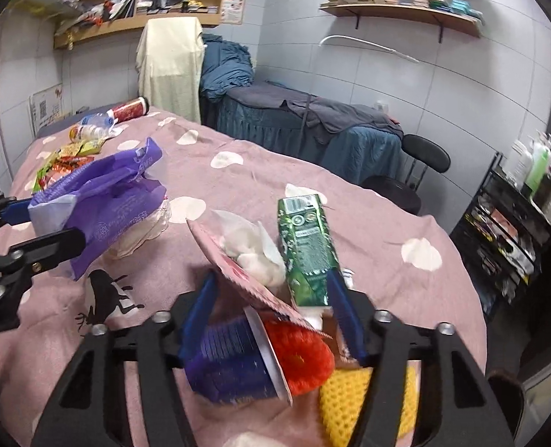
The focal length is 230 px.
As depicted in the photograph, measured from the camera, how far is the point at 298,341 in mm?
127

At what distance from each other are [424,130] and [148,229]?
55.20 inches

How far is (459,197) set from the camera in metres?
0.943

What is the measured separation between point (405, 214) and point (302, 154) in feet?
2.397

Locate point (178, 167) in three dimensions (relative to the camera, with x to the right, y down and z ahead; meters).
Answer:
(-0.199, -0.114, 0.427)

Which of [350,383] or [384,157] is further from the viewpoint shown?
[384,157]

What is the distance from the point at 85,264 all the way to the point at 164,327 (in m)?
0.112

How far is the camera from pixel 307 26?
4.983 ft

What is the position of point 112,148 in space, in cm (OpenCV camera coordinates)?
(-47.3, -21.5, 50.5)

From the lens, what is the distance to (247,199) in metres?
0.338

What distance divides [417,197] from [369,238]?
0.962 metres

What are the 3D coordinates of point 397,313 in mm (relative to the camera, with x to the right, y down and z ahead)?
(125, 93, 195)

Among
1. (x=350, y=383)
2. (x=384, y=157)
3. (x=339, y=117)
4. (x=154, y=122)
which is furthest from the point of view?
(x=384, y=157)

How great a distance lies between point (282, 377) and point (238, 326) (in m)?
0.047

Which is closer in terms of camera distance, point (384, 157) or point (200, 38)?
point (384, 157)

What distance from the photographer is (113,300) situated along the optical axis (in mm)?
152

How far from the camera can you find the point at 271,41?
6.704 feet

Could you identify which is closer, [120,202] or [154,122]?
[120,202]

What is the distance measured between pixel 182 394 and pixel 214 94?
6.282ft

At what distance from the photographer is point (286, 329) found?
13.1 cm

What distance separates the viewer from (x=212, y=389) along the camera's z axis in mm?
112

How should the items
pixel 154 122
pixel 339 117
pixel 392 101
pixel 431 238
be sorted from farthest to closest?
1. pixel 392 101
2. pixel 339 117
3. pixel 154 122
4. pixel 431 238

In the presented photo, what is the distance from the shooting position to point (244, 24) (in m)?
2.029
